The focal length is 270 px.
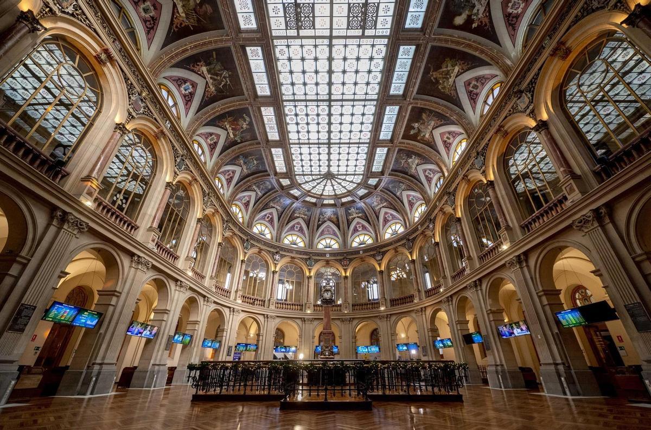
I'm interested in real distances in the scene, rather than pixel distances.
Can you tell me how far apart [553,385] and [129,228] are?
1698 cm

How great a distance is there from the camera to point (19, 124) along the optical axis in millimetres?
8031

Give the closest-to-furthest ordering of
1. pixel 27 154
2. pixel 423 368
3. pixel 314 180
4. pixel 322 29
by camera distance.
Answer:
pixel 27 154, pixel 423 368, pixel 322 29, pixel 314 180

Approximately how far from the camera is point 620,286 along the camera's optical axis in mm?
7332

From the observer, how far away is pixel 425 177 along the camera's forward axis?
68.2 feet

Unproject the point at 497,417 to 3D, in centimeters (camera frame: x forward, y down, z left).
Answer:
(574, 436, -370)

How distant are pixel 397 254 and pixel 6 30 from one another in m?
24.2

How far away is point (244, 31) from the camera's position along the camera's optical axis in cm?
1330

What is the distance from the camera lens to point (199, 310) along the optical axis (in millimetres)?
16672

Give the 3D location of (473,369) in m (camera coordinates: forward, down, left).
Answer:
(15.01, 8.71, -8.33)

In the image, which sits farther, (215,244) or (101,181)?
(215,244)

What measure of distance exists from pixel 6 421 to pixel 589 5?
1765cm

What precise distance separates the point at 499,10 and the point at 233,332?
80.1 ft

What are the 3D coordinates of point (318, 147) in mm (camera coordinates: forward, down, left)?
(20891, -5319, 532)

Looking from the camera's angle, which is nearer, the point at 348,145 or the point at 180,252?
the point at 180,252

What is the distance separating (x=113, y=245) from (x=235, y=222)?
36.6 feet

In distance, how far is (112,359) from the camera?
9.73 m

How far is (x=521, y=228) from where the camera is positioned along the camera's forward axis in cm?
1138

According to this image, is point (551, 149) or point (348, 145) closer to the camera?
point (551, 149)

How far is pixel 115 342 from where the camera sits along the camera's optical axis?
10039mm

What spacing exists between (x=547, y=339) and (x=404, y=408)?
260 inches

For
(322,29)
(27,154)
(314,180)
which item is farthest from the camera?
(314,180)

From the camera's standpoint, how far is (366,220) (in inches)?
1086
